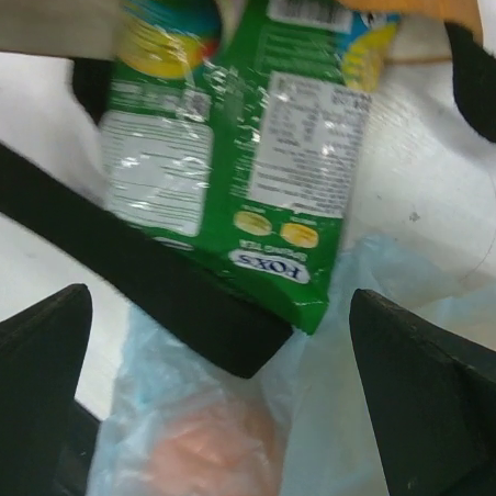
1. Counting the glossy green snack packet at column 239, row 172 and the black strap at column 42, row 227, how many lie further right in the image than the black strap at column 42, row 227: none or one? Format: JSON
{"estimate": "one"}
2. With pixel x growing to the right, is the x of the glossy green snack packet at column 239, row 172 minus the x of the black strap at column 42, row 227 positive or negative? Format: JSON
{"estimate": "positive"}
